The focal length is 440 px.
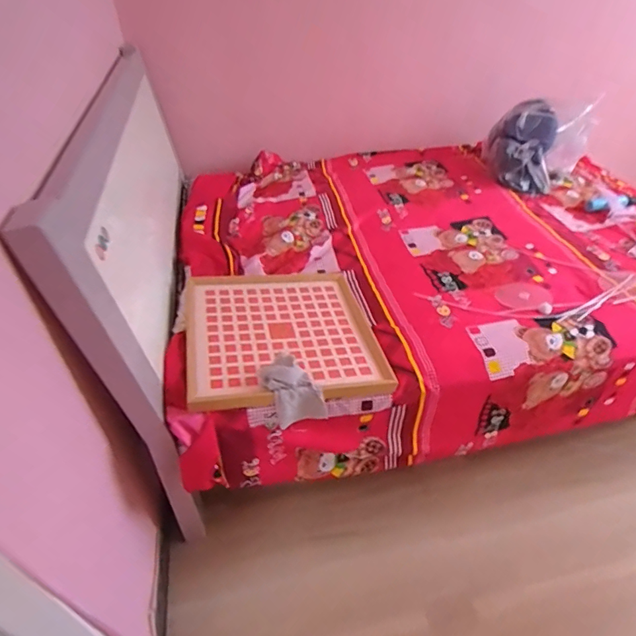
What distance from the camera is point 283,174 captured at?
2024 millimetres

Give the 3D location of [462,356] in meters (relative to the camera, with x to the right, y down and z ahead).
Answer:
(0.373, 0.100, 1.151)

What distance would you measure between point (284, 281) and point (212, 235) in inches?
13.58

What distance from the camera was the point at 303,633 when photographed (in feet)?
3.965

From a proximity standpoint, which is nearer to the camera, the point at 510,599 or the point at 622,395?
the point at 510,599

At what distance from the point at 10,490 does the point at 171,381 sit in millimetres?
382

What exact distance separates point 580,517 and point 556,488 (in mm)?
111

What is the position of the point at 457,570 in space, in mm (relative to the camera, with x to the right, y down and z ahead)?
(394, 711, 1260)

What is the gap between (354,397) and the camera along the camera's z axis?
105.9 centimetres

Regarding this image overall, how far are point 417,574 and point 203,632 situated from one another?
0.604 metres

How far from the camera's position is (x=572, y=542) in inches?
52.55

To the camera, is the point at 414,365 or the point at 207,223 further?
the point at 207,223

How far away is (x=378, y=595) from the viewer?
1250 millimetres

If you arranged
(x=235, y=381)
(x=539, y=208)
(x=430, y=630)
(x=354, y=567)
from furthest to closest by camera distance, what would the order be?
1. (x=539, y=208)
2. (x=354, y=567)
3. (x=430, y=630)
4. (x=235, y=381)

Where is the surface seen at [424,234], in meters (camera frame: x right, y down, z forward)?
(0.401, -0.316, 1.676)

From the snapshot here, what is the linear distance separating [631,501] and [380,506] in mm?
819

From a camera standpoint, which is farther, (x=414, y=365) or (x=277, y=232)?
(x=277, y=232)

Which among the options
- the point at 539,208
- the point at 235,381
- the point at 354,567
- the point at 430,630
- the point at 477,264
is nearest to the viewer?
the point at 235,381

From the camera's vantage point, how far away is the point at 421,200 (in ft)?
6.073

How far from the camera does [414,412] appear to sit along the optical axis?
1.139 meters

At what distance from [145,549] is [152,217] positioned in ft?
3.015

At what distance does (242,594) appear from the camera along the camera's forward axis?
1273 mm

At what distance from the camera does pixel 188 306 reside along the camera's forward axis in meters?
1.264
